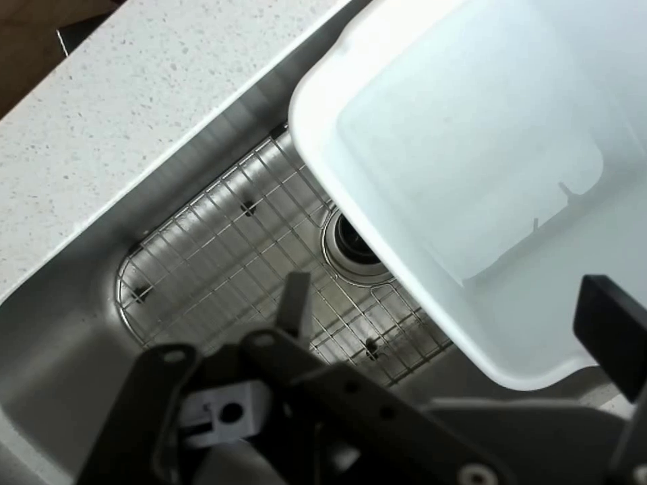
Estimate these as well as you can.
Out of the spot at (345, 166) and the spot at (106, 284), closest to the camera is the spot at (345, 166).
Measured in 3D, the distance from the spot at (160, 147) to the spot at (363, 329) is 15.5 inches.
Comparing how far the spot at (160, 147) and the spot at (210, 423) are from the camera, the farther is the spot at (160, 147).
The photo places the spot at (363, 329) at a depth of 27.1 inches.
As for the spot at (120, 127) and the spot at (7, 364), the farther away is the spot at (7, 364).
